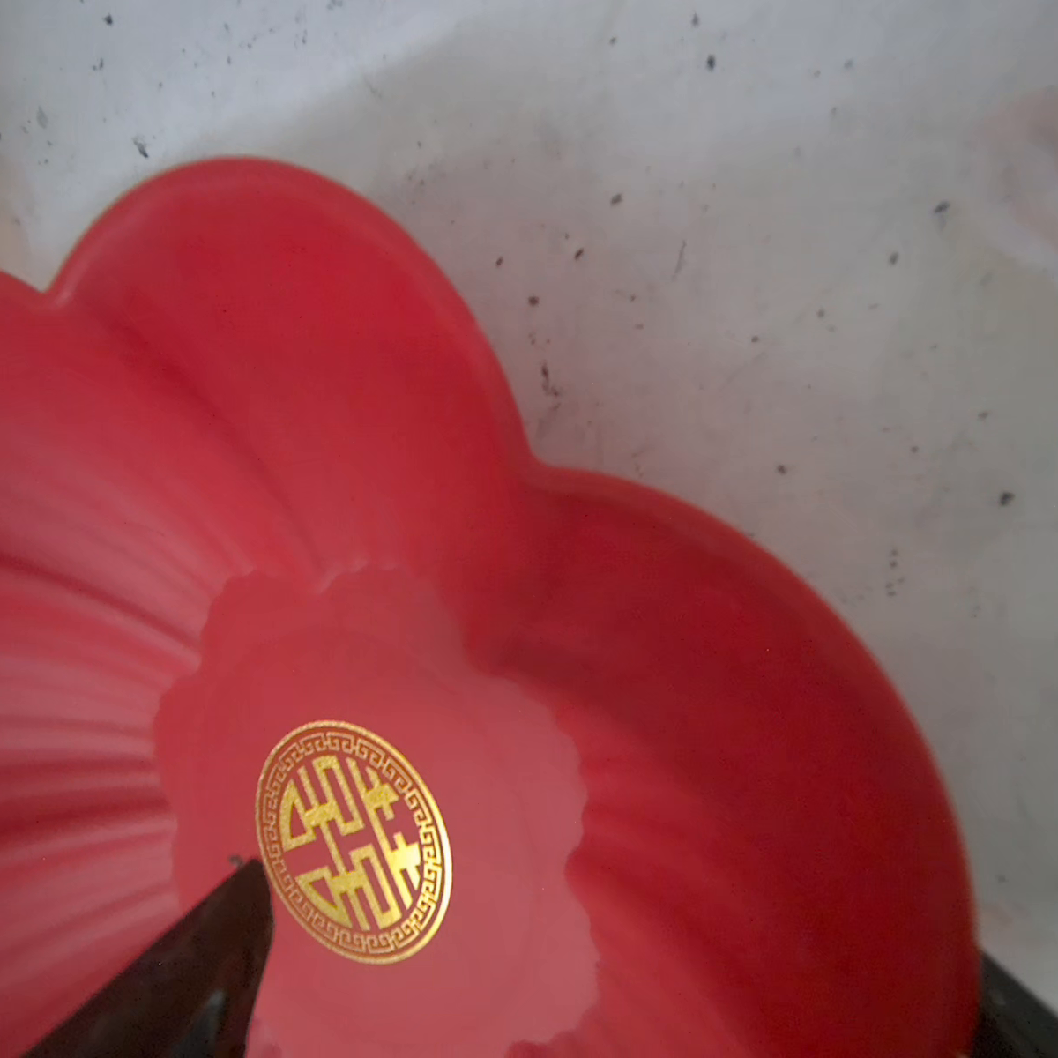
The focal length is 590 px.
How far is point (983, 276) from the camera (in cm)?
9.5
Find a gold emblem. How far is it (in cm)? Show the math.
Position in the image: (354, 843)
Endpoints: (306, 724), (400, 959)
Size in the image = √((400 - 306)² + (959 - 724)²) = 253 px
Real size ≈ 6.0 cm
Depth = focal length · real size / size in the image = 590 · 6.0 / 253 = 14.0 cm
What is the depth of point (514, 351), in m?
0.123
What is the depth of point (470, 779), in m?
0.133
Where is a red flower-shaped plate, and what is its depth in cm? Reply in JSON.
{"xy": [213, 604], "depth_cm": 14.9}
